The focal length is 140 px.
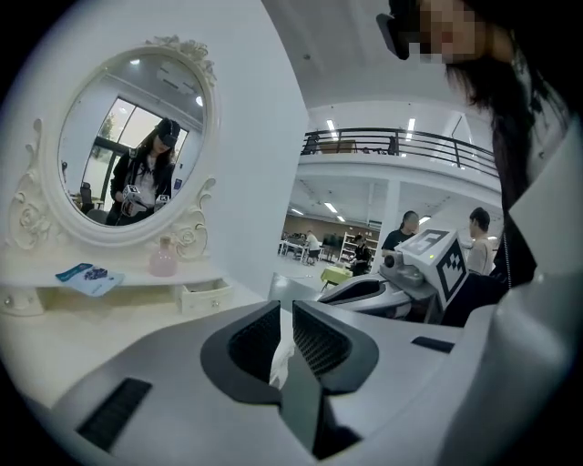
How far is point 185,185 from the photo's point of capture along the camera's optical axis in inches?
14.49

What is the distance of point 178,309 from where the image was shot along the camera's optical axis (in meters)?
0.294

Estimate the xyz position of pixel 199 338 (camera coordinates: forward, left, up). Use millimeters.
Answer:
(52, 45, -53)

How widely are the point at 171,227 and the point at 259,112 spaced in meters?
0.617

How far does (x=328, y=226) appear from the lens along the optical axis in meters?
5.458

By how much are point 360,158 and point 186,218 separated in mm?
2790

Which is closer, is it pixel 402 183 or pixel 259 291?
pixel 259 291

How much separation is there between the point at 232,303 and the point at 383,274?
1.515ft

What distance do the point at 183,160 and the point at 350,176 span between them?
2.657 m

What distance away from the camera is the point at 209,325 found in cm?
6.5

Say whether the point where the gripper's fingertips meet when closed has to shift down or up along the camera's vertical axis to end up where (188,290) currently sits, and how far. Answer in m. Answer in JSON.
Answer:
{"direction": "down", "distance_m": 0.104}

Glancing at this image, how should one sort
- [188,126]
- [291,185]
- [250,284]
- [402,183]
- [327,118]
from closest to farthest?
[188,126] < [250,284] < [291,185] < [402,183] < [327,118]

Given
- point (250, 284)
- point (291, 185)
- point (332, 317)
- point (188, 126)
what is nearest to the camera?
point (332, 317)

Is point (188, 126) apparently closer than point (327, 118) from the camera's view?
Yes

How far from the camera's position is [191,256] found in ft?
1.395

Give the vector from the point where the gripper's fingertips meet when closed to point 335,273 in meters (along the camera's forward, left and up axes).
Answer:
(2.898, -1.066, -0.861)

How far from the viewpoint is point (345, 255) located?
200.71 inches

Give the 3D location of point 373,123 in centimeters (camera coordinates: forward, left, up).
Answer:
(318.7, -265.0, 346.9)

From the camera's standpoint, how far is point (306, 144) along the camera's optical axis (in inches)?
121.98

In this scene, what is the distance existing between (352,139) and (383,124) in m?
2.017

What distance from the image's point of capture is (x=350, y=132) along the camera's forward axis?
8.535 feet

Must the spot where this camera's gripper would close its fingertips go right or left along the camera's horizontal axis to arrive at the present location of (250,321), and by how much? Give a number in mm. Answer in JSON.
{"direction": "left", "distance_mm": 31}

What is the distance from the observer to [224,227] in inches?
21.02

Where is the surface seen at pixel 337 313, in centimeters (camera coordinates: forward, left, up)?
(7.2, -2.8, -4.7)

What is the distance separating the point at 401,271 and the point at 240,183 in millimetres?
603

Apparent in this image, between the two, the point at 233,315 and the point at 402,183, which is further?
the point at 402,183

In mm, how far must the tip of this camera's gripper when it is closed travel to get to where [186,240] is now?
443
